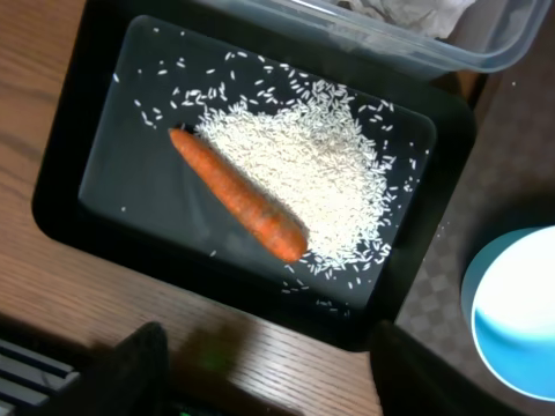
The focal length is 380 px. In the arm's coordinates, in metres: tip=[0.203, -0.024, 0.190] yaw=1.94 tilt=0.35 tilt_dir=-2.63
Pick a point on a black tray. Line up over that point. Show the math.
Black tray: at (96, 221)
Going straight down, the gripper lands at: (276, 230)
Error right in the picture ≈ -0.146 m
Error up in the picture ≈ 0.000 m
Picture right, in the arm's axes = (cos(yaw), sin(yaw)) = (cos(1.94), sin(1.94)) = (-0.361, 0.933)
Picture up, in the arm's axes = (-sin(yaw), cos(yaw)) = (-0.933, -0.361)
Move = error right × picture right + error up × picture up = -0.146 × (-0.361, 0.933) + 0.000 × (-0.933, -0.361) = (0.053, -0.136) m
Goal = tip + move = (0.203, -0.024) + (0.053, -0.136) = (0.256, -0.160) m
Length of the move = √(0.053² + (-0.136)²) = 0.146 m
Lined up already (within 0.02 m)? 0.146 ≥ 0.02, so no
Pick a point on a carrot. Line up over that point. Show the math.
Carrot: at (266, 221)
Going straight down, the gripper lands at: (276, 230)
Error right in the picture ≈ -0.007 m
Error up in the picture ≈ 0.006 m
Picture right, in the arm's axes = (cos(yaw), sin(yaw)) = (cos(1.94), sin(1.94)) = (-0.361, 0.933)
Picture up, in the arm's axes = (-sin(yaw), cos(yaw)) = (-0.933, -0.361)
Move = error right × picture right + error up × picture up = -0.007 × (-0.361, 0.933) + 0.006 × (-0.933, -0.361) = (-0.003, -0.009) m
Goal = tip + move = (0.203, -0.024) + (-0.003, -0.009) = (0.200, -0.033) m
Length of the move = √((-0.003)² + (-0.009)²) = 0.009 m
Lined up already (within 0.02 m)? 0.009 < 0.02, so yes
